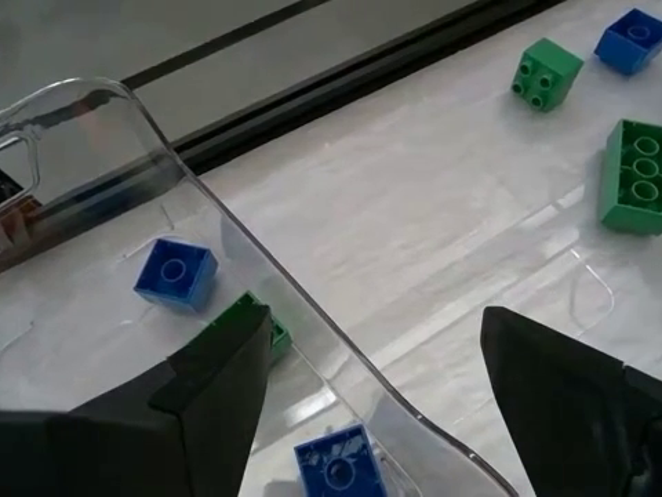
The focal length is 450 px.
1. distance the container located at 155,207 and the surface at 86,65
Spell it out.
one thousand eight hundred twenty-two millimetres
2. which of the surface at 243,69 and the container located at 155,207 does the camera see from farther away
the surface at 243,69
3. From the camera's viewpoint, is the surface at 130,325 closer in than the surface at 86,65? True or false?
true
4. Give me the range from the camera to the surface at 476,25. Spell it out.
three hundred thirty-four millimetres
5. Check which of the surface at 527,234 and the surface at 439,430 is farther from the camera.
the surface at 527,234
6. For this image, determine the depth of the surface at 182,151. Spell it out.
two hundred ninety-five millimetres
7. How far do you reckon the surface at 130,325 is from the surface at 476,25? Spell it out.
three hundred seventeen millimetres
